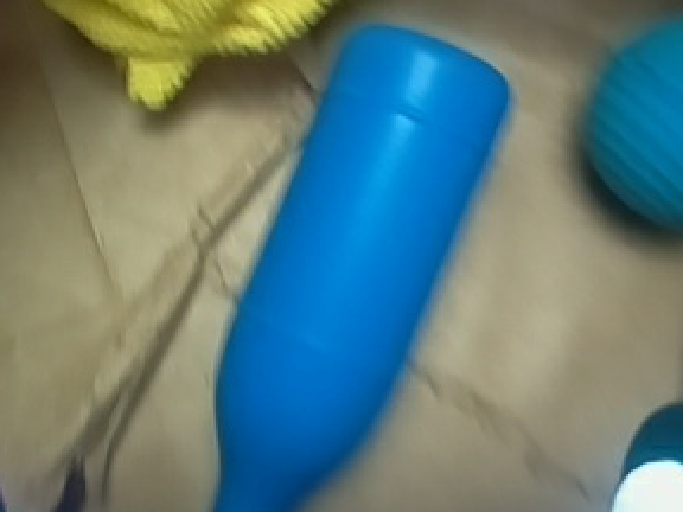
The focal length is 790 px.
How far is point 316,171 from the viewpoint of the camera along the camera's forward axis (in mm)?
137

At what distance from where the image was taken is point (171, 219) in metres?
0.16

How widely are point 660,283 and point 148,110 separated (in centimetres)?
11.3

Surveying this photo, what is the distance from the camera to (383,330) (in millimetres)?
134

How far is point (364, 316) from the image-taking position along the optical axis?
132 mm

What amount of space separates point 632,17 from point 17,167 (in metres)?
0.13

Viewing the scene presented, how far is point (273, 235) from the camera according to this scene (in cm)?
14.0

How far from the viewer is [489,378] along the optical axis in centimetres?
16.1

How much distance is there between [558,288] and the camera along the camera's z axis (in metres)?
0.17

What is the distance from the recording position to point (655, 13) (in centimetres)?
15.9

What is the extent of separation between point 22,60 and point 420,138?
3.63 inches

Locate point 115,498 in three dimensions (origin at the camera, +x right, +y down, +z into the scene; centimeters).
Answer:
(-4.4, 4.8, 15.2)

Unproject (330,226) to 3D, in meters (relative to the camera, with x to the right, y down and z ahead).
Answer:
(-0.002, -0.005, 0.134)

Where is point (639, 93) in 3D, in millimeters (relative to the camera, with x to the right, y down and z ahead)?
(55, -30, 145)

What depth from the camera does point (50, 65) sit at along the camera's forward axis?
16.5 centimetres

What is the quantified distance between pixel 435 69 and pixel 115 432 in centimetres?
9.2

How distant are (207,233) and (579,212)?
78 millimetres
